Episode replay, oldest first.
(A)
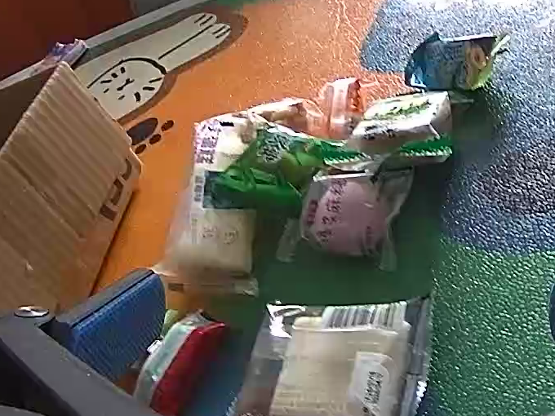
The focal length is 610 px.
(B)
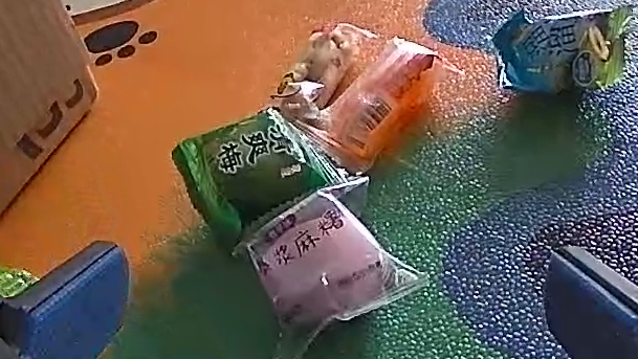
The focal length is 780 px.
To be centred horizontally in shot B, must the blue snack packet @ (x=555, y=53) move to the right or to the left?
left
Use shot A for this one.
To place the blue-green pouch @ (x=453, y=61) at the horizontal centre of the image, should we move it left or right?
left
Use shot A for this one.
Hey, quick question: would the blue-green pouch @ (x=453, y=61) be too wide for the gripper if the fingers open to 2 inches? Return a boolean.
false
